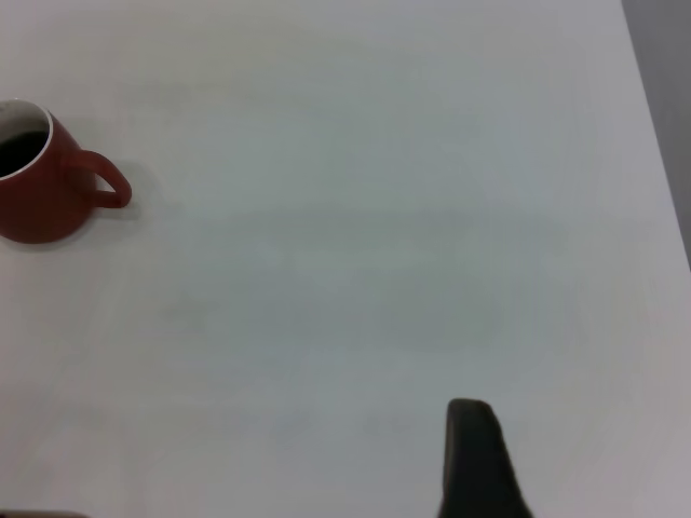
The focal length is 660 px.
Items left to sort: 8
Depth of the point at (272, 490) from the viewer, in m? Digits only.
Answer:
0.448
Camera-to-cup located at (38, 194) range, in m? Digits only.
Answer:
0.484
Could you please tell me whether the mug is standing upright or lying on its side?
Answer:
The mug is standing upright.
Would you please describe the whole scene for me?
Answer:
The view shows a mostly empty, pale tabletop with a dark red mug at the left edge, its handle pointing right. A black, finger-like part, likely the gripper's, reaches in from the bottom, and a small part of another object shows at the bottom left corner. A grey area is visible beyond the table's edge at the upper right.
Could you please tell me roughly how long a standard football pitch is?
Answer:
A standard football pitch is roughly 105 metres long.
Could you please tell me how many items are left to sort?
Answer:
There are 8 items left to sort.
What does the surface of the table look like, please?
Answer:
The table surface is pale and plain, with faint, soft reflections on it.
